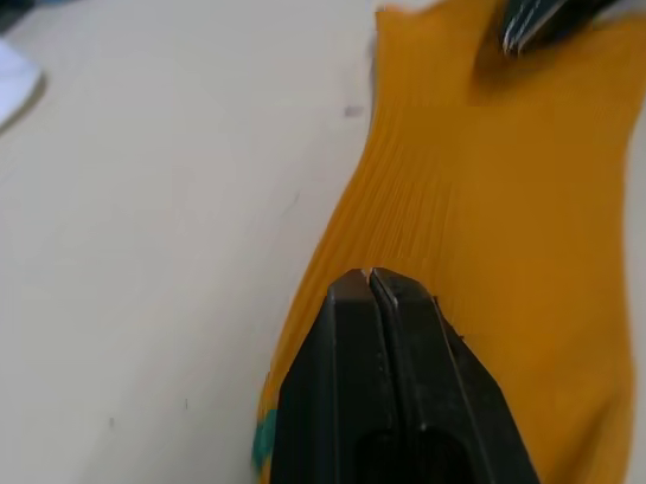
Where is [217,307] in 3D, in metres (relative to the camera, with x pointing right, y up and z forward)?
(-0.029, -0.018, 0.130)

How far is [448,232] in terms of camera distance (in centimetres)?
12.9

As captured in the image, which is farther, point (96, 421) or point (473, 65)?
point (473, 65)

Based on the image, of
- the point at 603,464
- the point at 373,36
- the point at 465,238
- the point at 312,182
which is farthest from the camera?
the point at 373,36

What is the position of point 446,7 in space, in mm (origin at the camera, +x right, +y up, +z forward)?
(48, 92, 182)

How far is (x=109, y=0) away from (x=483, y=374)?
0.261m

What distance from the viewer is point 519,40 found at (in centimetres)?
14.4

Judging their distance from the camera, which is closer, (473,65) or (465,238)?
(465,238)

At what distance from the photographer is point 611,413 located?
0.101 m

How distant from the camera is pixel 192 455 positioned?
10.8 centimetres

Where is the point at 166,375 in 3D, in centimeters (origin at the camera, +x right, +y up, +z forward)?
(-4.0, -3.4, 11.9)

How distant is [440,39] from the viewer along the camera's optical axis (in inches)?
6.87

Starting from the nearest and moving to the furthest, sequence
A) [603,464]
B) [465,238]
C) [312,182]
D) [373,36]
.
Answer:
[603,464] < [465,238] < [312,182] < [373,36]

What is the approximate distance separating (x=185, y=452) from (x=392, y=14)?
169 mm

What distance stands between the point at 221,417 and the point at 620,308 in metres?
0.103

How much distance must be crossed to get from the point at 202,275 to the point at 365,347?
0.081 m

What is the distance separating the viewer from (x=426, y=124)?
15.4 centimetres

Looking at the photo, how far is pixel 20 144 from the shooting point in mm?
176

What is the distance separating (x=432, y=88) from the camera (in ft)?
0.538

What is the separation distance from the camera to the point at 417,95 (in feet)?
0.535

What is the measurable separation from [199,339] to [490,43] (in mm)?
144

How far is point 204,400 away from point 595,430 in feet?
0.288

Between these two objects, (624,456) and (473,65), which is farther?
(473,65)
